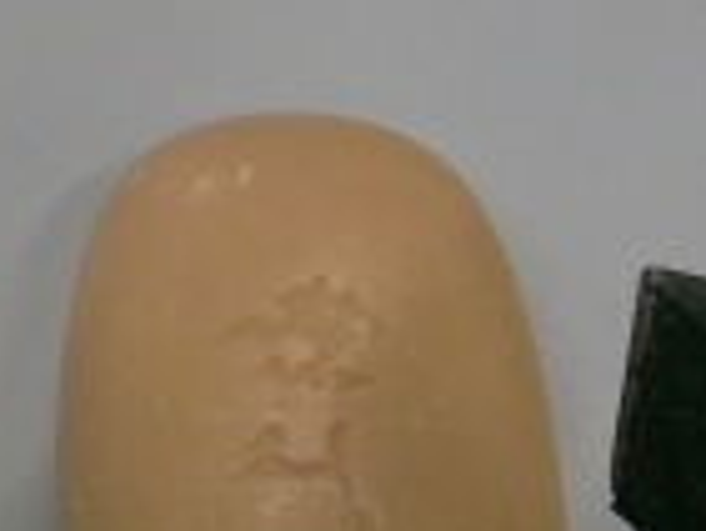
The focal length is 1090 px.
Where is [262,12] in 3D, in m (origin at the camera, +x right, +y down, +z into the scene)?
(-0.015, -0.042, 0.181)

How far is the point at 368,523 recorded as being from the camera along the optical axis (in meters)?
0.124

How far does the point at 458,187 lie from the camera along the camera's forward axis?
155 millimetres

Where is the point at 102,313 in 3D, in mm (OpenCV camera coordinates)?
(-32, 6, 134)

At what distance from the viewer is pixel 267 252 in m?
0.139

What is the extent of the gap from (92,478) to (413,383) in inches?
1.56

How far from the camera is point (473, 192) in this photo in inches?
6.24

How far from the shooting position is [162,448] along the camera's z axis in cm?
12.5

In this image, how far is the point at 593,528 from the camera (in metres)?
0.151

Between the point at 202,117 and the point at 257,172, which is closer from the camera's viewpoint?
the point at 257,172

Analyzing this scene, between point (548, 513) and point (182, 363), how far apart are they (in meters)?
0.046

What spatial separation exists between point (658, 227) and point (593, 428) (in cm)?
3.4

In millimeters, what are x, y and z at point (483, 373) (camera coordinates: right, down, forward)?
(15, 13, 137)

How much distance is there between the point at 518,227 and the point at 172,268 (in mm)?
57

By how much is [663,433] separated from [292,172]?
63mm

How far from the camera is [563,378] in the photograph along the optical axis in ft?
0.526

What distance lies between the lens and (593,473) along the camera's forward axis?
0.155m

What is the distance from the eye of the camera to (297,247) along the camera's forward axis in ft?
0.458

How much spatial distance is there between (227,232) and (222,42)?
5.0cm
